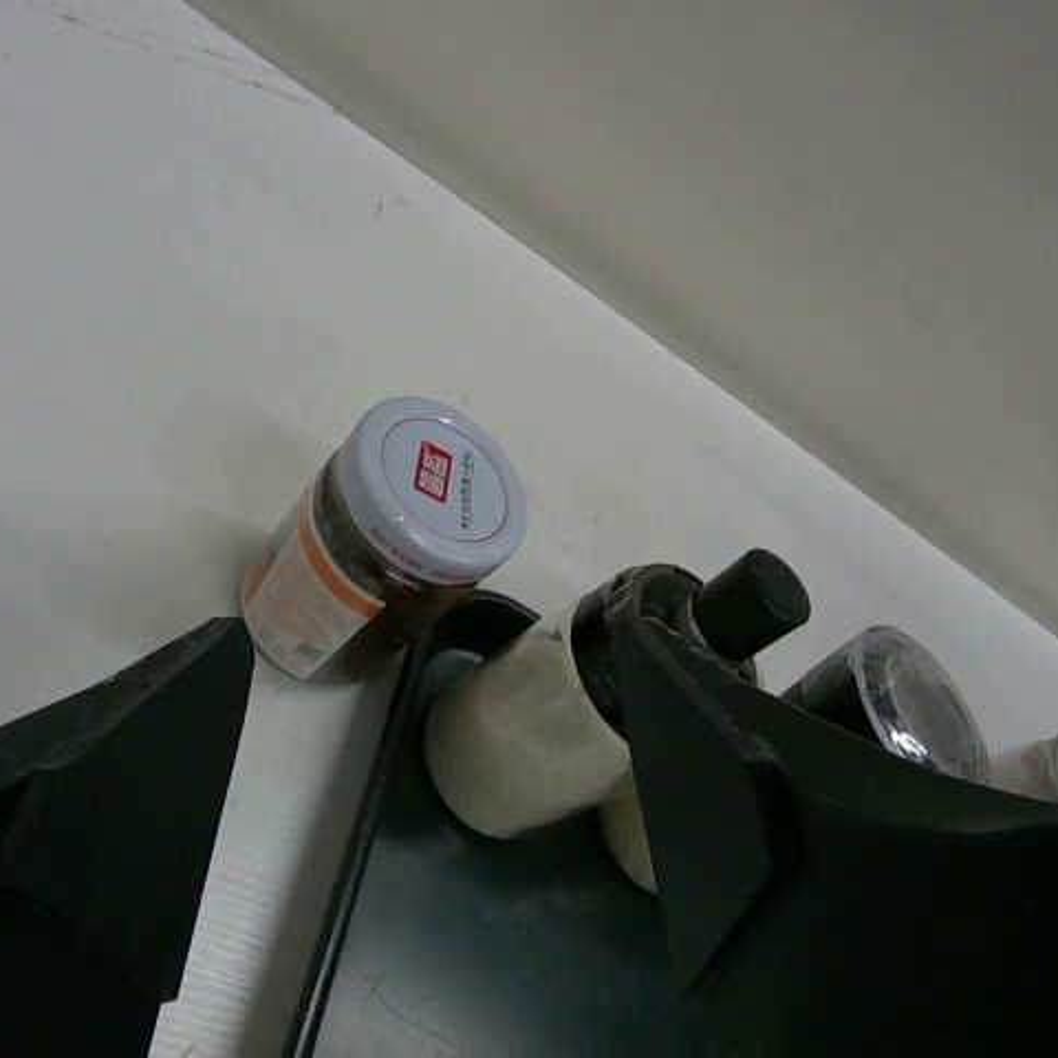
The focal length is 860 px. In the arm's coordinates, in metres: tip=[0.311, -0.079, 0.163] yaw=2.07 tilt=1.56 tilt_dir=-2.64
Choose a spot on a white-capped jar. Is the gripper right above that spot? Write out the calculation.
White-capped jar: at (413, 512)
Spot straight below the gripper: (148, 872)
Error right in the picture ≈ 0.026 m
Error up in the picture ≈ 0.078 m
Picture right, in the arm's axes = (cos(yaw), sin(yaw)) = (cos(2.07), sin(2.07)) = (-0.479, 0.878)
Picture up, in the arm's axes = (-sin(yaw), cos(yaw)) = (-0.878, -0.479)
Move = error right × picture right + error up × picture up = 0.026 × (-0.479, 0.878) + 0.078 × (-0.878, -0.479) = (-0.081, -0.015) m
New position = tip + move = (0.311, -0.079) + (-0.081, -0.015) = (0.230, -0.094) m
Length of the move = √((-0.081)² + (-0.015)²) = 0.082 m
Lined up (within 0.02 m)? 0.082 ≥ 0.02, so no
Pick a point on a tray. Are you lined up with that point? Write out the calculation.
Tray: at (466, 946)
Spot straight below the gripper: (148, 872)
Error right in the picture ≈ 0.110 m
Error up in the picture ≈ -0.005 m
Picture right, in the arm's axes = (cos(yaw), sin(yaw)) = (cos(2.07), sin(2.07)) = (-0.479, 0.878)
Picture up, in the arm's axes = (-sin(yaw), cos(yaw)) = (-0.878, -0.479)
Move = error right × picture right + error up × picture up = 0.110 × (-0.479, 0.878) + (-0.005) × (-0.878, -0.479) = (-0.048, 0.099) m
New position = tip + move = (0.311, -0.079) + (-0.048, 0.099) = (0.263, 0.020) m
Length of the move = √((-0.048)² + 0.099²) = 0.110 m
Lined up (within 0.02 m)? 0.110 ≥ 0.02, so no
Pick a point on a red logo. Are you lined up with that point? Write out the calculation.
Red logo: at (433, 472)
Spot straight below the gripper: (148, 872)
Error right in the picture ≈ 0.031 m
Error up in the picture ≈ 0.097 m
Picture right, in the arm's axes = (cos(yaw), sin(yaw)) = (cos(2.07), sin(2.07)) = (-0.479, 0.878)
Picture up, in the arm's axes = (-sin(yaw), cos(yaw)) = (-0.878, -0.479)
Move = error right × picture right + error up × picture up = 0.031 × (-0.479, 0.878) + 0.097 × (-0.878, -0.479) = (-0.100, -0.019) m
New position = tip + move = (0.311, -0.079) + (-0.100, -0.019) = (0.211, -0.098) m
Length of the move = √((-0.100)² + (-0.019)²) = 0.102 m
Lined up (within 0.02 m)? 0.102 ≥ 0.02, so no
